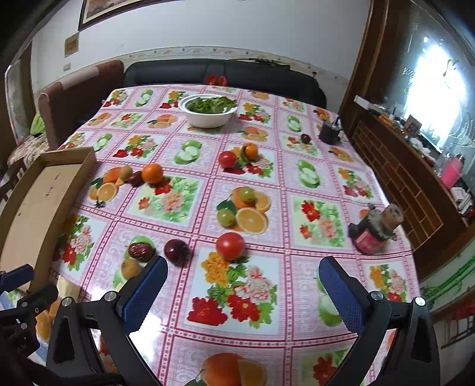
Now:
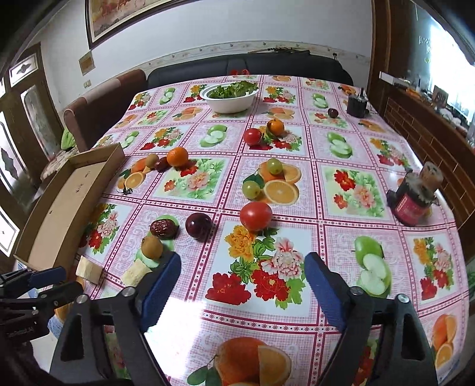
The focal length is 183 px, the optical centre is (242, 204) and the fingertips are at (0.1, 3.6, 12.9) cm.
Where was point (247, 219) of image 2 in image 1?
[223, 249]
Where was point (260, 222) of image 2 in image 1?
[234, 253]
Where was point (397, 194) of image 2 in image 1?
[358, 228]
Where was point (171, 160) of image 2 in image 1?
[147, 177]
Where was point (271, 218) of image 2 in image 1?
[243, 248]
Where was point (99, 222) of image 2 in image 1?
[71, 235]
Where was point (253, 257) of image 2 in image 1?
[228, 283]
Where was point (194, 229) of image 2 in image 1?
[173, 255]
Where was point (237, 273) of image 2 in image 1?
[214, 298]
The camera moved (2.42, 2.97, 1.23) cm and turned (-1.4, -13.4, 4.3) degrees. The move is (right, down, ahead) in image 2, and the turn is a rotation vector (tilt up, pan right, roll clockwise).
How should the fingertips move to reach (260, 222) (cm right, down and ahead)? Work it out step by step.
Match in image 1: (234, 253)
Lens distortion: small
With the camera's turn undone = (234, 253) rotated by (1.4, 13.4, -4.3) degrees = (281, 248)
Disparity in y = 248 - 222 = 26 px
Pixels from centre = 248 - 204 = 44 px
Depth = (focal length * move down - pixels from centre * move ahead) / disparity = (183 * 2.97 - 44 * 1.23) / 26 = (543.51 - 54.12) / 26 = 489.39 / 26 = 18.8 cm
Right of the camera = (x - centre x) * depth / focal length = (260 - 242) * 18.8 / 183 = 1.8 cm
Down from the camera = (y - centre y) * depth / focal length = (222 - 204) * 18.8 / 183 = 1.8 cm
From the fingertips = (right, down, depth) - fingertips = (1.8, 1.8, 18.8) - (0.1, 3.6, 12.9) = (1.7, -1.8, 5.9) cm
Between the fingers? no
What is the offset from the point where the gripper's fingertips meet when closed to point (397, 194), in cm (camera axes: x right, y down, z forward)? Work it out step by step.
Match in image 1: (358, 228)
Lens distortion: too large to triangulate
Depth ≈ 18.4 cm
Right of the camera ≈ 21.3 cm
Down from the camera ≈ -1.3 cm
From the fingertips = (right, down, depth) - fingertips = (21.3, -1.3, 18.4) - (0.1, 3.6, 12.9) = (21.2, -4.9, 5.5) cm
Between the fingers? no
